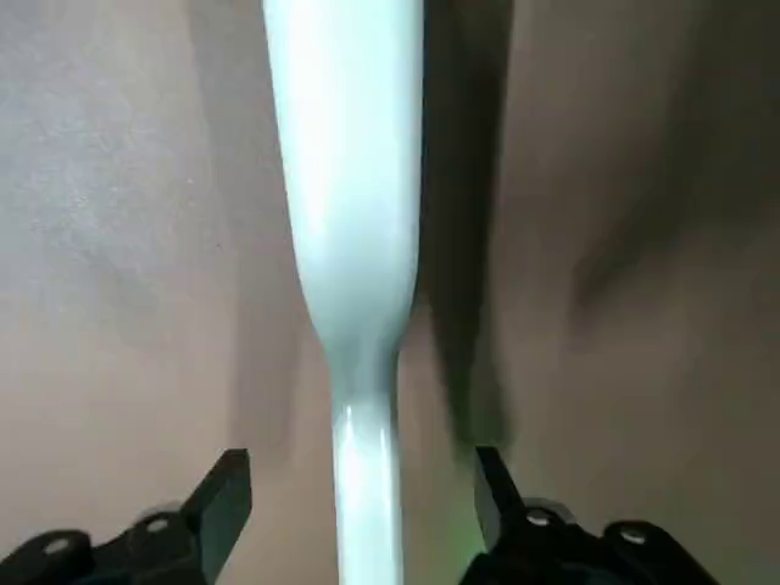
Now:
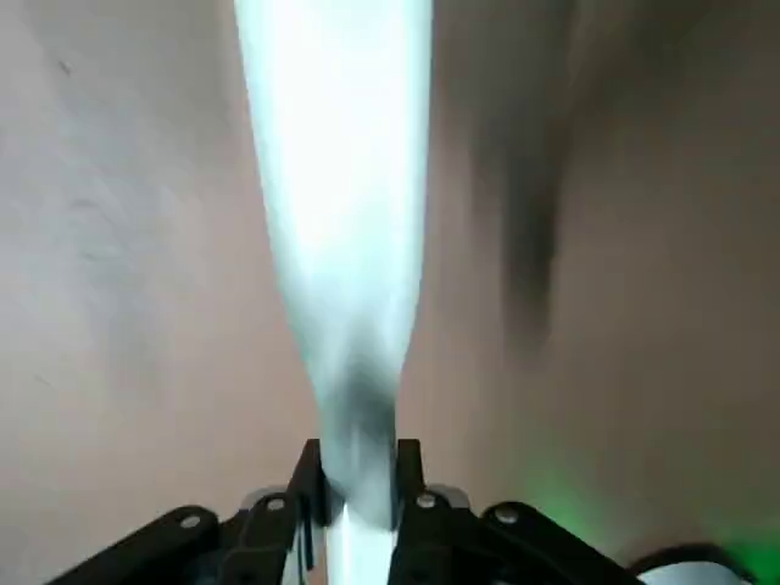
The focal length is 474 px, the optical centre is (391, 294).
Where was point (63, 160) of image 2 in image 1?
out of view
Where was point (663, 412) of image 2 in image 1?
[633, 425]
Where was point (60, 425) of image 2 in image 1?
out of view
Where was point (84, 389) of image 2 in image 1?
out of view
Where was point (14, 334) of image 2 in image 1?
out of view
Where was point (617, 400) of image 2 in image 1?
[567, 397]
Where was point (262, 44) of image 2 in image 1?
moved
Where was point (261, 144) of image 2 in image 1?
moved
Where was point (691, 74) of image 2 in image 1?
out of view
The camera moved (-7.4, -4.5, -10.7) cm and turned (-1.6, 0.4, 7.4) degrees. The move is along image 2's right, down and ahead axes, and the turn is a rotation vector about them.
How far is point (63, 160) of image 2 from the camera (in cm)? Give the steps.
In image 1: out of view, so can't triangulate
Estimated depth ≈ 23.4 cm
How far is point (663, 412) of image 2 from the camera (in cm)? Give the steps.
In image 1: (633, 425)
Lens distortion: small
Corrected for the turn = (633, 425) rotated by (1.6, -0.4, -7.4) degrees = (641, 379)
Disparity in y = 379 - 412 = -33 px
Pixels from centre = 379 - 294 = 85 px
Depth = (focal length · move down - pixels from centre · move ahead) / disparity = (474 · (-4.5) - 85 · (-10.7)) / (-33) = (-2133 - (-909.5)) / (-33) = -1223.5 / (-33) = 37.1 cm
